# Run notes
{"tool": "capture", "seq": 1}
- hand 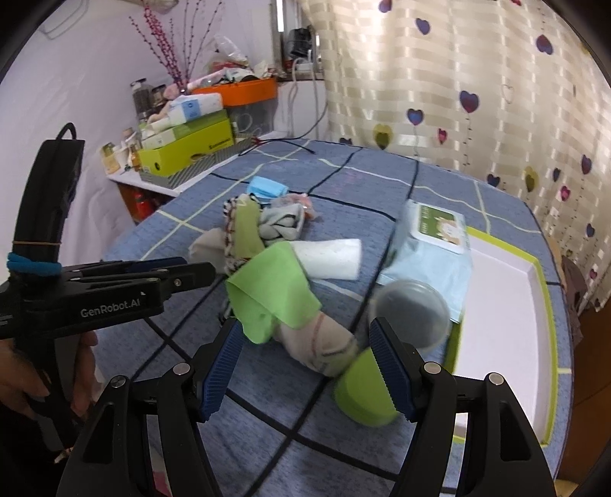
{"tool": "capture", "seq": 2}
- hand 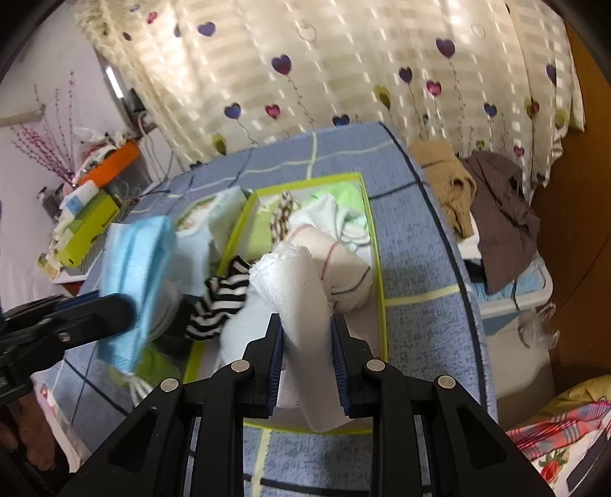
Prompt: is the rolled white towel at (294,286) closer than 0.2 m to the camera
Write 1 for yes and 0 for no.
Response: 1

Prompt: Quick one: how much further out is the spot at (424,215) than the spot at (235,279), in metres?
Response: 0.051 m

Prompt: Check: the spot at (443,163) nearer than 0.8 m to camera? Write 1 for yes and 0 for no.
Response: 1

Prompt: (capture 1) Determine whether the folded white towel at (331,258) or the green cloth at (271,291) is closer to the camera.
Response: the green cloth

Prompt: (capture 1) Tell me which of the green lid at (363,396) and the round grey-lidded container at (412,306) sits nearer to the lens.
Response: the green lid

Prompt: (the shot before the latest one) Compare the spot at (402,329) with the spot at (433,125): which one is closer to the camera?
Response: the spot at (402,329)

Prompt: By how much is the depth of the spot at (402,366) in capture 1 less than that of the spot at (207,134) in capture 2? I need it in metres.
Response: 0.503 m

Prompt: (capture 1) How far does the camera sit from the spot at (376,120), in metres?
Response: 0.548 m

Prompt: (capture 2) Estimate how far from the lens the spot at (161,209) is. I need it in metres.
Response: 0.494 m

